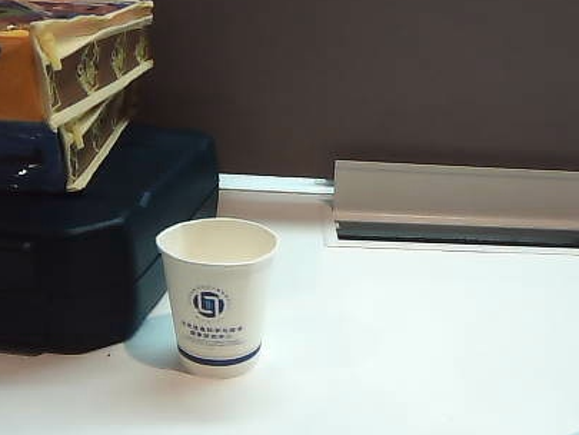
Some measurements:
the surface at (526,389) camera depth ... 0.409 m.
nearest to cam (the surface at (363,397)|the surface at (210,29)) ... The surface at (363,397).
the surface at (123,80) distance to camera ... 0.562 m.
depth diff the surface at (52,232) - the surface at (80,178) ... -0.061 m.
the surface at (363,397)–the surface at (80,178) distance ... 0.243 m.
